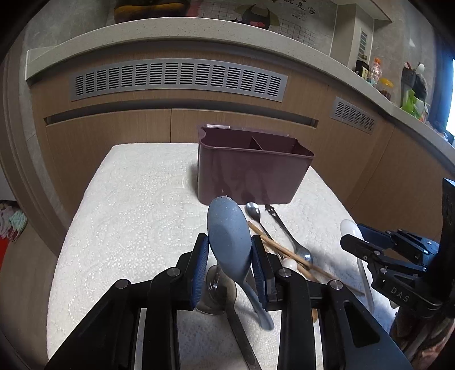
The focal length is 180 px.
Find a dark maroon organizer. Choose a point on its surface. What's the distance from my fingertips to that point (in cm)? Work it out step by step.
Where the fingertips would meet: at (227, 238), depth ≈ 13.1 cm
Dark maroon organizer: at (263, 167), depth ≈ 25.2 cm
Ahead = object depth - fingertip depth = 25.2 - 13.1 = 12.1 cm
Right of the fingertips ≈ 5.2 cm
Down from the fingertips ≈ -7.1 cm
Total distance = √(ahead² + right² + down²) = √(12.1² + 5.2² + (-7.1)²) = 15.0 cm
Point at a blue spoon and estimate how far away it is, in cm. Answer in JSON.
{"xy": [229, 239], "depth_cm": 11.0}
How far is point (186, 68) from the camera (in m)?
0.327
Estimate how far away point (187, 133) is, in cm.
44.0
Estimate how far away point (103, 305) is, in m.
0.051
